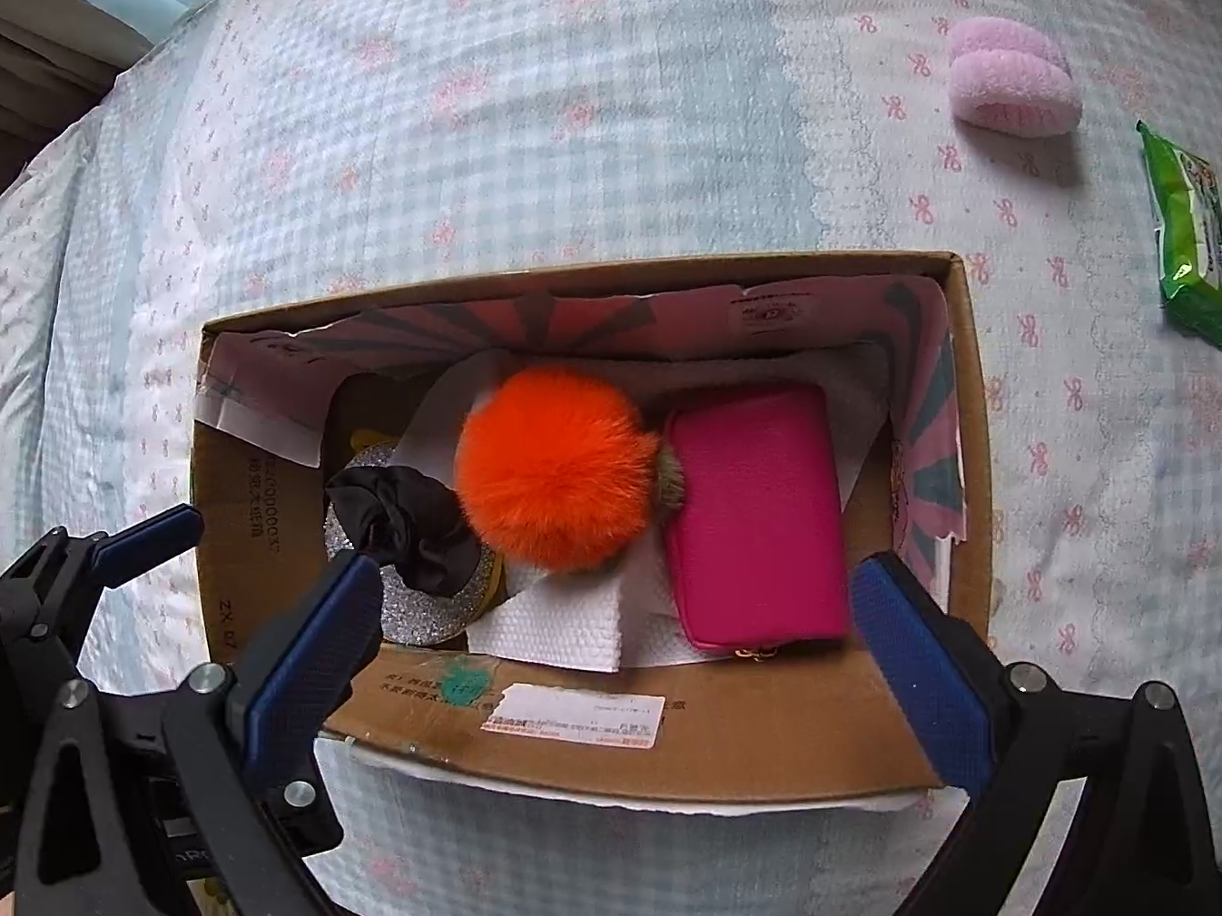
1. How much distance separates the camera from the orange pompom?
7.2 inches
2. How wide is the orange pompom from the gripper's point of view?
2.8 inches
